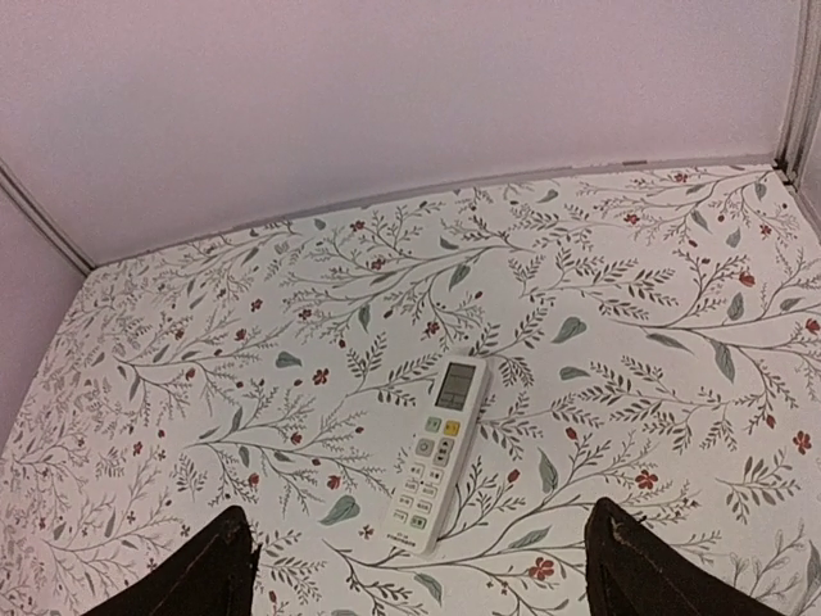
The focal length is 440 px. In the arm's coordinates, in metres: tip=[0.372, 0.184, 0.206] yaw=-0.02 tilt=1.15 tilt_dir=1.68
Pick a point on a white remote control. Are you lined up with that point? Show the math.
White remote control: at (423, 494)
Spot straight below the gripper: (509, 574)
Gap right in the picture ≈ -0.049 m
Gap up in the picture ≈ 0.058 m
Picture right, in the arm's axes = (cos(yaw), sin(yaw)) = (cos(-0.02), sin(-0.02)) = (1.000, -0.020)
Picture up, in the arm's axes = (-sin(yaw), cos(yaw)) = (0.020, 1.000)
Move = gap right × picture right + gap up × picture up = -0.049 × (1.000, -0.020) + 0.058 × (0.020, 1.000) = (-0.048, 0.059) m
New position = tip + move = (0.372, 0.184) + (-0.048, 0.059) = (0.324, 0.243) m
Distance to move = √((-0.048)² + 0.059²) = 0.076 m
Lined up (within 0.02 m)? 0.076 ≥ 0.02, so no
